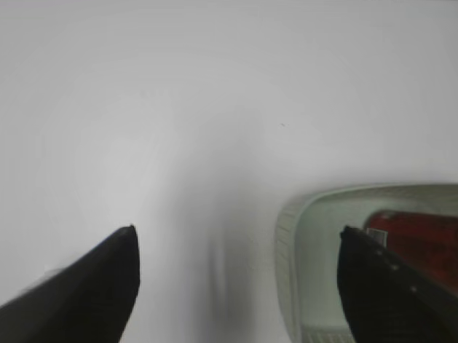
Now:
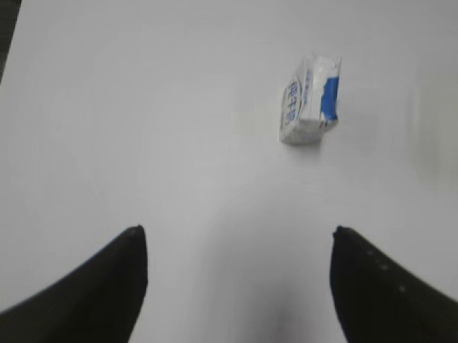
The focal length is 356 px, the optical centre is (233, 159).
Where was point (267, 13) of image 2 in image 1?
out of view
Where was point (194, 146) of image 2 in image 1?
out of view
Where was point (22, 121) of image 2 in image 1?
out of view
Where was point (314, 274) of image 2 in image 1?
out of view
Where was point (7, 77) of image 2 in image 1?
out of view
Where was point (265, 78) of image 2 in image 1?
[4, 252]
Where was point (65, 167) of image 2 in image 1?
out of view
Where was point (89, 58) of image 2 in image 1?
out of view
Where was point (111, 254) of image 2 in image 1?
on the gripper
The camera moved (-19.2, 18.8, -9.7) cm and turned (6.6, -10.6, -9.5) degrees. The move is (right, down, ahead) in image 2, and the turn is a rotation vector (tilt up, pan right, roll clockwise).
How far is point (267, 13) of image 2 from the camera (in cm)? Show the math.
In image 1: out of view, so can't triangulate
Depth: about 45.0 cm
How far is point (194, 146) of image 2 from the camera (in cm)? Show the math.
In image 1: out of view, so can't triangulate
Depth: about 41.9 cm
